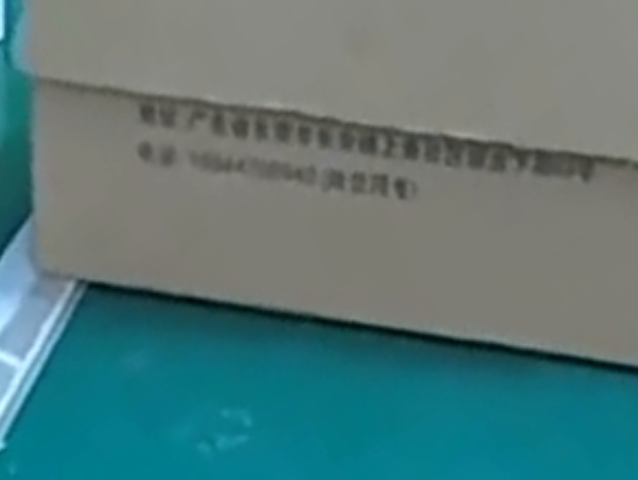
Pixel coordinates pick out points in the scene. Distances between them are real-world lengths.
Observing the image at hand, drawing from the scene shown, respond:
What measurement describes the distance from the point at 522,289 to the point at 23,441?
0.223 metres

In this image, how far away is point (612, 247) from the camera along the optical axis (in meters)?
0.678

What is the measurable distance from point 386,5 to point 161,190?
0.442ft

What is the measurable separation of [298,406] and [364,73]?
5.51 inches

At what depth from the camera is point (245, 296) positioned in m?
0.723

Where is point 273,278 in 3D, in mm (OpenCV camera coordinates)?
(-20, 17, 717)

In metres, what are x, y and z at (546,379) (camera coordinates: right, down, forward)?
(0.100, 0.061, 0.699)

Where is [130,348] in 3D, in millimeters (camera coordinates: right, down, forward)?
(-81, 47, 689)

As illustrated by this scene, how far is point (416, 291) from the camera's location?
70.3 cm

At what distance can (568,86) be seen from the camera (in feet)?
2.135

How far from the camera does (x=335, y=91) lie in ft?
2.197

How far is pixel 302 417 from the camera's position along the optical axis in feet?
2.154

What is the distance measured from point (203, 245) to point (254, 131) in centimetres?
6.0

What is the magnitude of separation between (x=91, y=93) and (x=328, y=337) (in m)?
0.149

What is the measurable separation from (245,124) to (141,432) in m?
0.143

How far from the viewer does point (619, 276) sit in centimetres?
68.2

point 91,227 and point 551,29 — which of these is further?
point 91,227

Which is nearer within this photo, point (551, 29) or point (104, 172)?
point (551, 29)

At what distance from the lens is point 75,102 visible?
2.291ft

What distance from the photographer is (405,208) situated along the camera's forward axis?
27.23 inches

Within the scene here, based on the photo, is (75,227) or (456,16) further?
(75,227)
